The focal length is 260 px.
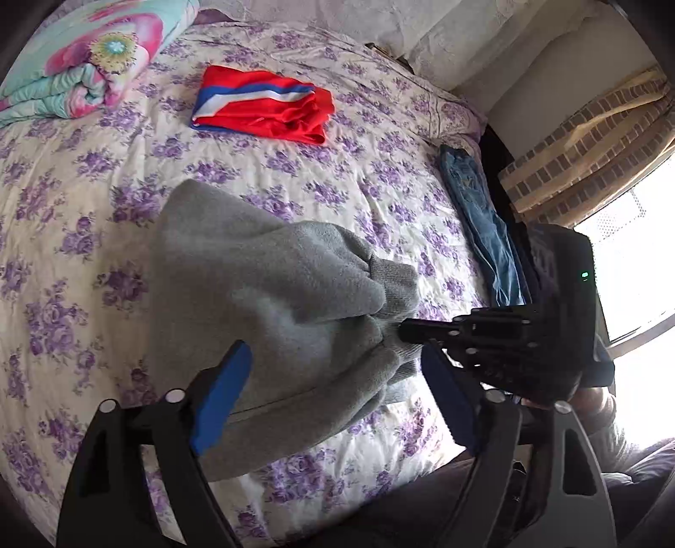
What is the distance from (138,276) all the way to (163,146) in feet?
0.580

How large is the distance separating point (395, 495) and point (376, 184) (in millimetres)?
464

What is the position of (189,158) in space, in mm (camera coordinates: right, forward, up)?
(-180, 260, 147)

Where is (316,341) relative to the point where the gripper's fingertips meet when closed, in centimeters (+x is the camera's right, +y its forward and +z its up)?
(-1.3, 5.1, -1.1)

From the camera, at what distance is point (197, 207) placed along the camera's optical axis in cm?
17.5

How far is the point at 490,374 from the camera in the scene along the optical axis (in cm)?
13.0

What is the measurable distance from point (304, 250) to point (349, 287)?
4.2cm

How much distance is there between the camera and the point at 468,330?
19.0 cm

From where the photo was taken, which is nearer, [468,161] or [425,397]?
[425,397]

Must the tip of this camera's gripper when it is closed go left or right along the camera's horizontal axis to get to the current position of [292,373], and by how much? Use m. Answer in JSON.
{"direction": "left", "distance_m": 0.029}

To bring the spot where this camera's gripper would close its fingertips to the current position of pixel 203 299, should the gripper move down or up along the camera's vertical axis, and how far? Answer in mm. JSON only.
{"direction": "up", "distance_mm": 20}

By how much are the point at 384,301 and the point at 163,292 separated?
16.8 centimetres

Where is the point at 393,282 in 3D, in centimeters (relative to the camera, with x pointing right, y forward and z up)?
(5.0, 21.7, -0.4)

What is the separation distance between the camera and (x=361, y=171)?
42.8 cm

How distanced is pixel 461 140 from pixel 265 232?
30.62 inches

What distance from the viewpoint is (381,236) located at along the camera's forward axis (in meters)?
0.383

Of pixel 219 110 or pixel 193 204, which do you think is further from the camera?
pixel 219 110

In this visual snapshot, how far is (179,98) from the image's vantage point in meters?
0.276

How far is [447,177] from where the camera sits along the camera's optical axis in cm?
57.7

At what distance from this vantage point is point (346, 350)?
0.627ft

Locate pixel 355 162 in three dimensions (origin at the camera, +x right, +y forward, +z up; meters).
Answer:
(0.034, 0.426, 0.202)

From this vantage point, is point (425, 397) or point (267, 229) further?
point (425, 397)

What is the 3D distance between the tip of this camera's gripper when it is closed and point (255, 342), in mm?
60

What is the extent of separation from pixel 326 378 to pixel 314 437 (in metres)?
0.045

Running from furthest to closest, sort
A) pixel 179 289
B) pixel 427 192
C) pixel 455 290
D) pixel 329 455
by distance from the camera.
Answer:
pixel 427 192
pixel 455 290
pixel 329 455
pixel 179 289

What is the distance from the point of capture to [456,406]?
0.073m

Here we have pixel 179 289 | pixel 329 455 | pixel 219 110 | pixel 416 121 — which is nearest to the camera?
pixel 179 289
